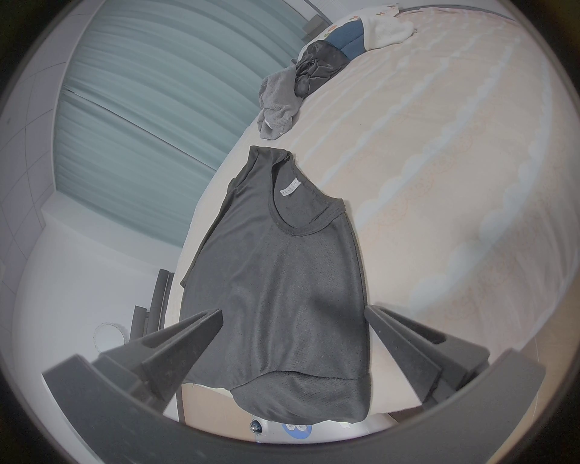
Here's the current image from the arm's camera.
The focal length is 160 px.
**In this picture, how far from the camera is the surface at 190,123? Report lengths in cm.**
113.3 cm

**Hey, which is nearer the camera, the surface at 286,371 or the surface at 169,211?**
The surface at 286,371

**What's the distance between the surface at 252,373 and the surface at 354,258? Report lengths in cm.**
17.0 cm

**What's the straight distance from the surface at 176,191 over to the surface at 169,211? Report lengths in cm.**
38.9 cm

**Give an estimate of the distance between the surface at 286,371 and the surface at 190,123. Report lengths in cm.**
180.0 cm

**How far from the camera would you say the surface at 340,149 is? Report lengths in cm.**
18.1 cm

